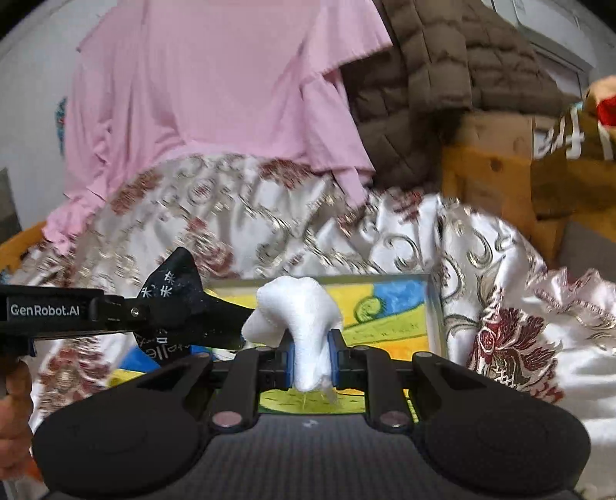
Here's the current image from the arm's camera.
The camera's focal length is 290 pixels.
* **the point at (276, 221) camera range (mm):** 504
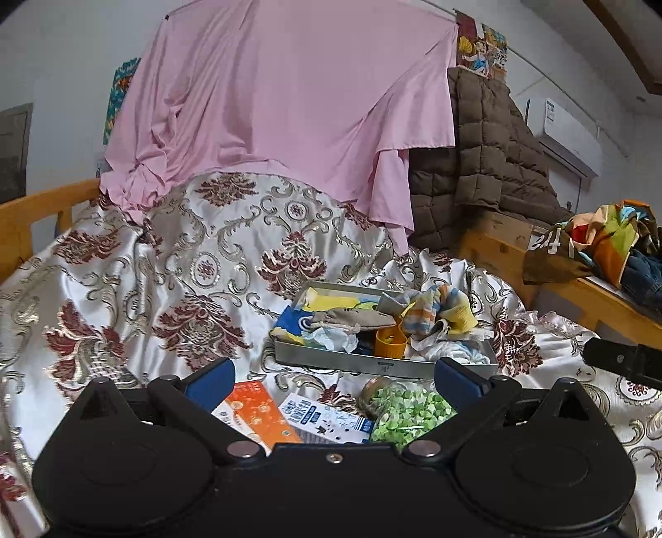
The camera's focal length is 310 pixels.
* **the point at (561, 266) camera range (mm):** 539
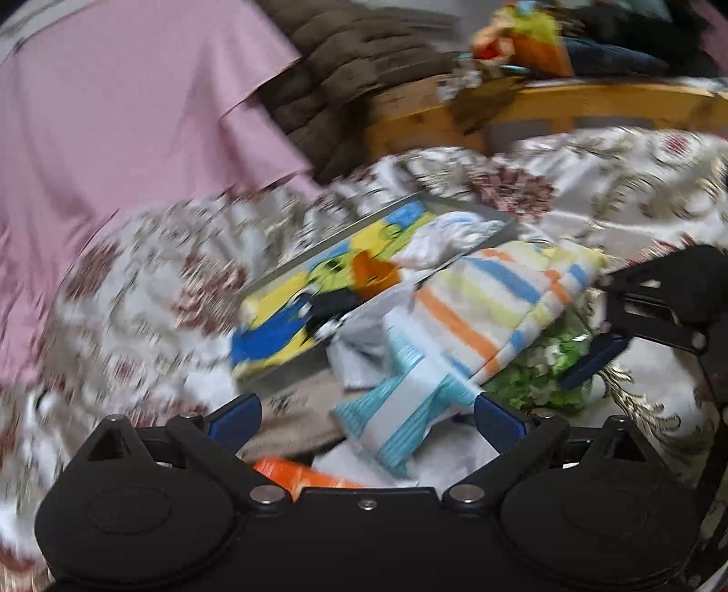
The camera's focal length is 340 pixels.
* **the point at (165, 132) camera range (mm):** 793
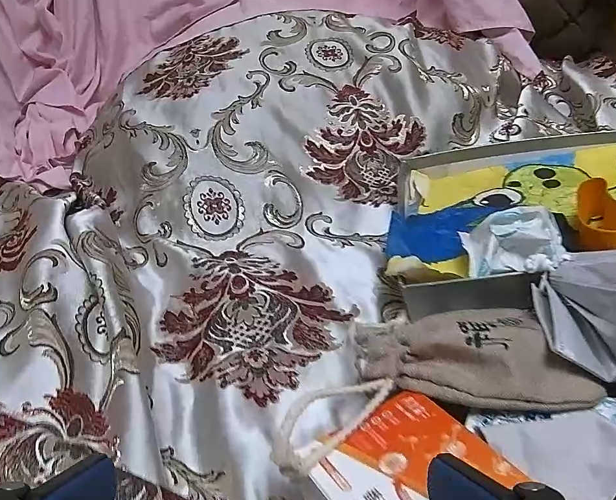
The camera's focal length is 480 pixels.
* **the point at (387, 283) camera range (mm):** 401
